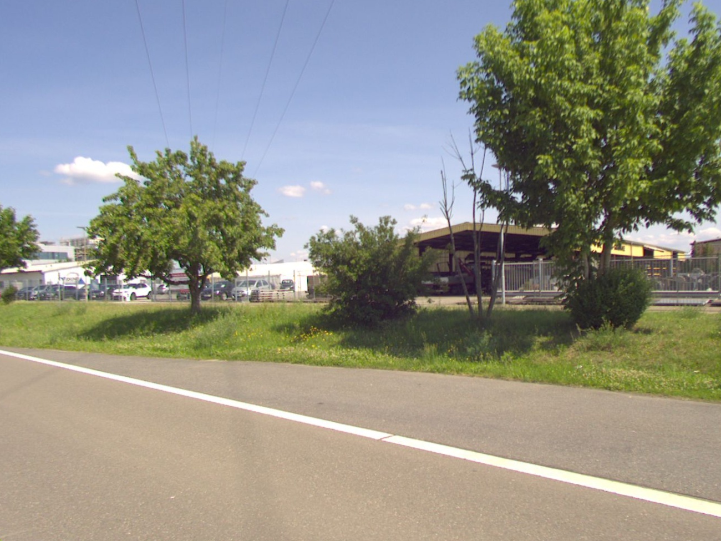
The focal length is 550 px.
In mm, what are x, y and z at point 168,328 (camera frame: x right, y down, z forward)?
(-6145, 1825, 18276)

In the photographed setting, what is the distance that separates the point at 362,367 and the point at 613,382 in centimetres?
468

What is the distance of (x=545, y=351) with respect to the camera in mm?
10689

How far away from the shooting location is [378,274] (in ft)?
45.8

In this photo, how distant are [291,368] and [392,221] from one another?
4.77m

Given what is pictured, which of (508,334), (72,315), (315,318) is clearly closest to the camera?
(508,334)

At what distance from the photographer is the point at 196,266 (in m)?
17.8

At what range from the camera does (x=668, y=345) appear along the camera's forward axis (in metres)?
9.62

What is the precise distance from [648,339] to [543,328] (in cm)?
216

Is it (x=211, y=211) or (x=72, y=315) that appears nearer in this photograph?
(x=211, y=211)

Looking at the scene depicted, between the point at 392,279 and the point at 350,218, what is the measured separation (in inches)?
85.3

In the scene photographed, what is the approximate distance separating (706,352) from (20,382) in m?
11.8

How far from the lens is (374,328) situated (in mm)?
13831

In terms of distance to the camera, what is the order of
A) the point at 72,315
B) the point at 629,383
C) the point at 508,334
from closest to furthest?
the point at 629,383, the point at 508,334, the point at 72,315

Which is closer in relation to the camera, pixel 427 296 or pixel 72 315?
pixel 427 296

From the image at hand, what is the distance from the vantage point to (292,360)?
39.4 ft

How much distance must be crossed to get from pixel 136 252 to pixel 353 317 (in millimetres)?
7311

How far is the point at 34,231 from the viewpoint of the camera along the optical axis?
37.7 metres

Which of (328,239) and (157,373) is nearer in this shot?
(157,373)

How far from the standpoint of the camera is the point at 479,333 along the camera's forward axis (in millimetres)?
12382

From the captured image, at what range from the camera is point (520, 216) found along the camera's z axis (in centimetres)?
1060

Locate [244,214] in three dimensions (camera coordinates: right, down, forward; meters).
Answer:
(-3.75, -1.77, 18.43)

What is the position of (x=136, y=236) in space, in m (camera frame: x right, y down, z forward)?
(-6.52, -0.95, 16.73)
